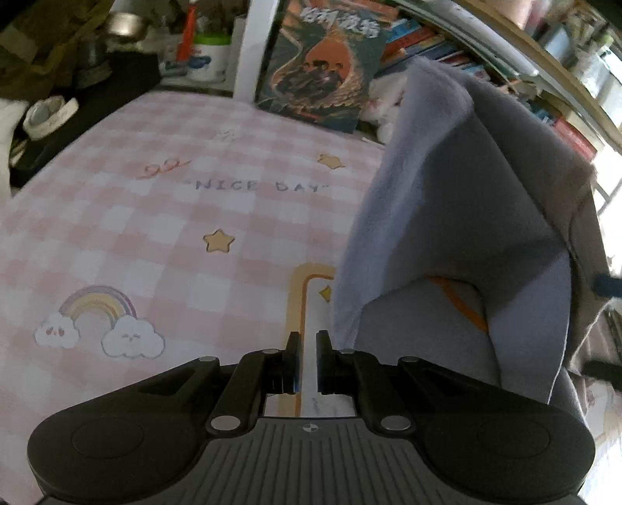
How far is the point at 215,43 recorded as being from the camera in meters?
0.40

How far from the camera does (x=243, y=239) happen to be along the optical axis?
23.3 cm

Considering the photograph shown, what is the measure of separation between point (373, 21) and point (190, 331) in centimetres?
46.3

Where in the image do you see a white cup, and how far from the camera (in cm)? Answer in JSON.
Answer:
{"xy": [205, 58], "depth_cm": 41.6}

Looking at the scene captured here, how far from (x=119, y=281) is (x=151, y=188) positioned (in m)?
0.11

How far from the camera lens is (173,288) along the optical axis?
0.611 ft

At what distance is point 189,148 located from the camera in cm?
30.0

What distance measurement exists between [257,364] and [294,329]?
0.10m

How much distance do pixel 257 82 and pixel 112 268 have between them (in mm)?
388

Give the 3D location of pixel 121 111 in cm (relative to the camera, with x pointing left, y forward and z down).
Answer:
(29.8, 33.2, -24.6)

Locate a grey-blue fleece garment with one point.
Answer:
(459, 217)

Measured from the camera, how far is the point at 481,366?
20.3 centimetres

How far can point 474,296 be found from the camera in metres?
0.25

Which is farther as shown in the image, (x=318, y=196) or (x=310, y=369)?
(x=318, y=196)

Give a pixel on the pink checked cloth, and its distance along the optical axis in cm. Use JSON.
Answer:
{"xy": [155, 232], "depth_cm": 21.1}

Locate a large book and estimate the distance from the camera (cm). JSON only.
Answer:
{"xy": [322, 65], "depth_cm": 36.3}

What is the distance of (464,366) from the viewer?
7.89 inches

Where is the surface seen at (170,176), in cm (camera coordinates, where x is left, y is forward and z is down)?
(14.4, 26.0, -9.4)

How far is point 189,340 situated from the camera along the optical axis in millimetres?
167

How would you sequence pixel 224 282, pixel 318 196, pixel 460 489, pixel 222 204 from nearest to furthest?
pixel 460 489
pixel 224 282
pixel 222 204
pixel 318 196

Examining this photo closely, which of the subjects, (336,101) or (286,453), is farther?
(336,101)
